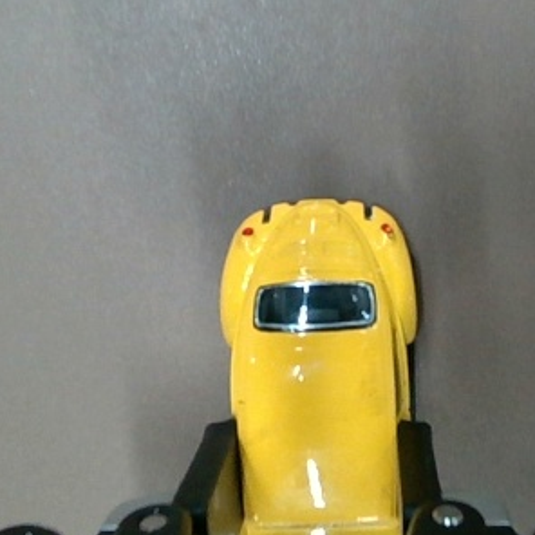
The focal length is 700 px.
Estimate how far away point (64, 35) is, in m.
0.173
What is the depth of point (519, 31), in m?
0.175
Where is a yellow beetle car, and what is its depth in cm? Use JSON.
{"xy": [319, 302], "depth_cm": 15.0}
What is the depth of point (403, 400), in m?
0.157
